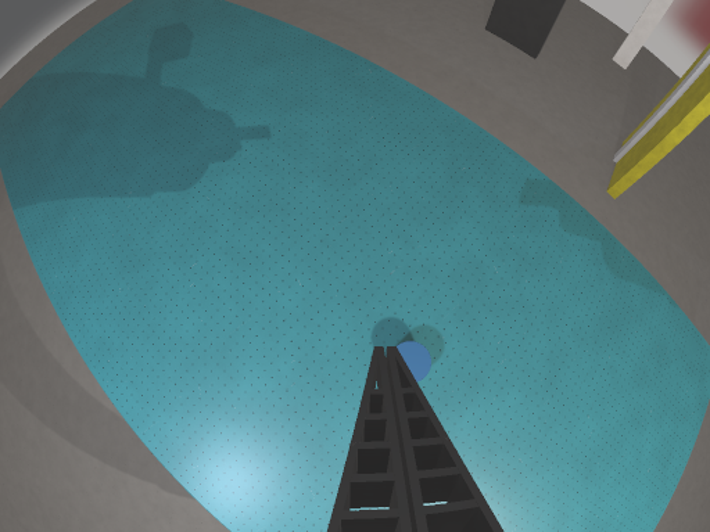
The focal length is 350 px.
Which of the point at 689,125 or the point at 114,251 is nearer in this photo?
the point at 114,251

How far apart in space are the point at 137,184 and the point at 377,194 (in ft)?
1.042

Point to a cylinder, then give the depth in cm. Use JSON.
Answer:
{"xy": [416, 358], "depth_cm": 30.6}

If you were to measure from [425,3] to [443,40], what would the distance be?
0.560 m

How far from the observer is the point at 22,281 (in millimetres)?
1249

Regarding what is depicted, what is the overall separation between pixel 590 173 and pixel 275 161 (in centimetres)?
189.8

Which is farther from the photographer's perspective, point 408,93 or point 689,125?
point 689,125

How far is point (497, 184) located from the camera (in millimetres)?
414

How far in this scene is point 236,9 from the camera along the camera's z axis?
54.5 centimetres

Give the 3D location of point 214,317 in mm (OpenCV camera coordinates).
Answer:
(-148, 55, 343)

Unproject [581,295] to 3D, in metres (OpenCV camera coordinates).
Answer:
(0.281, 0.037, 0.368)

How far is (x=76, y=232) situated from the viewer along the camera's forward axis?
0.368 metres

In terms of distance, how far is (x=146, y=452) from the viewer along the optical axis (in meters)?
1.060

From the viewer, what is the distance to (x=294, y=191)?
396 millimetres

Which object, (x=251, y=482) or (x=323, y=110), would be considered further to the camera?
(x=323, y=110)

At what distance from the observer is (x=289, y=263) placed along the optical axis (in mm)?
366

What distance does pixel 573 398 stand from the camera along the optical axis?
326 mm

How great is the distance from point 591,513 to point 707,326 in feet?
7.073
